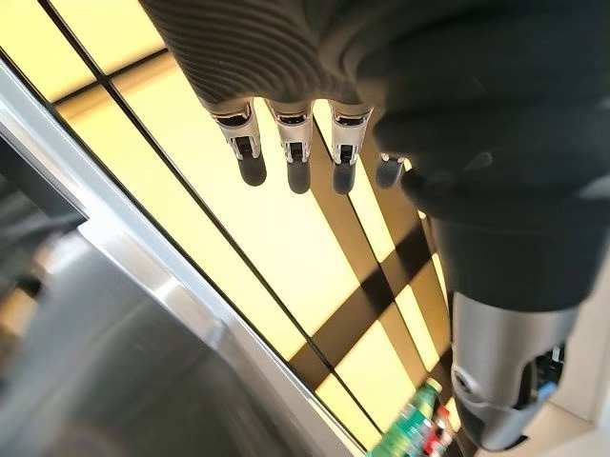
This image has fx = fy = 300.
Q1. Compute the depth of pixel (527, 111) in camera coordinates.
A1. 51 millimetres

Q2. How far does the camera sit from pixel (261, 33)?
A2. 66 millimetres

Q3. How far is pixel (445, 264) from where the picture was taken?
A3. 79 millimetres

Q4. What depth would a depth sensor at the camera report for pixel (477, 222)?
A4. 65 millimetres

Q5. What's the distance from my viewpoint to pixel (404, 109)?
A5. 60 millimetres

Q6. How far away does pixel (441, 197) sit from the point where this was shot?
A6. 66 millimetres

